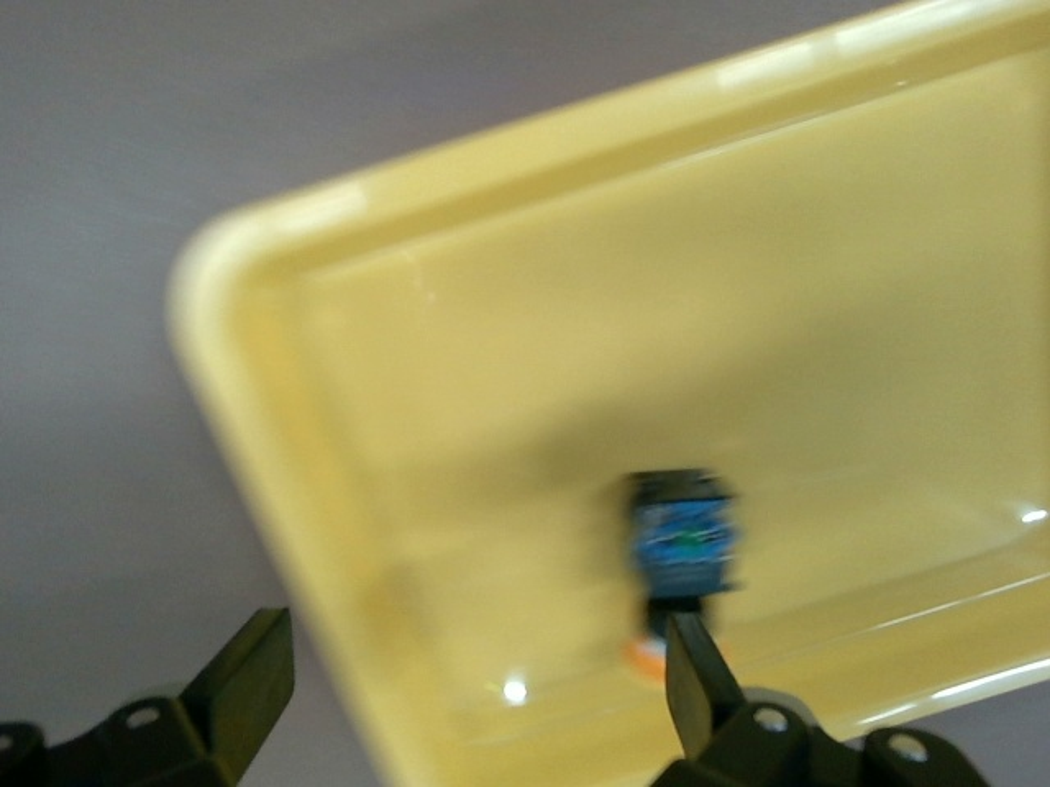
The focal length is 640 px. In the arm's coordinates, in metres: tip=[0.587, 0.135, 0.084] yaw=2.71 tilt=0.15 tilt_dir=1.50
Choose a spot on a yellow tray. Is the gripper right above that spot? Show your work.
Yellow tray: at (760, 266)
Going straight down, the gripper lands at: (487, 493)
Gap right in the image ≈ 0.101 m
Gap up in the image ≈ 0.086 m
Image right, in the arm's axes = (cos(yaw), sin(yaw)) = (cos(2.71), sin(2.71)) = (-0.908, 0.418)
Image up, in the arm's axes = (-sin(yaw), cos(yaw)) = (-0.418, -0.908)
Move = gap right × image right + gap up × image up = 0.101 × (-0.908, 0.418) + 0.086 × (-0.418, -0.908) = (-0.128, -0.036) m
New position = tip + move = (0.587, 0.135) + (-0.128, -0.036) = (0.459, 0.099) m
Distance to move = √((-0.128)² + (-0.036)²) = 0.133 m
Lined up (within 0.02 m)? 0.133 ≥ 0.02, so no
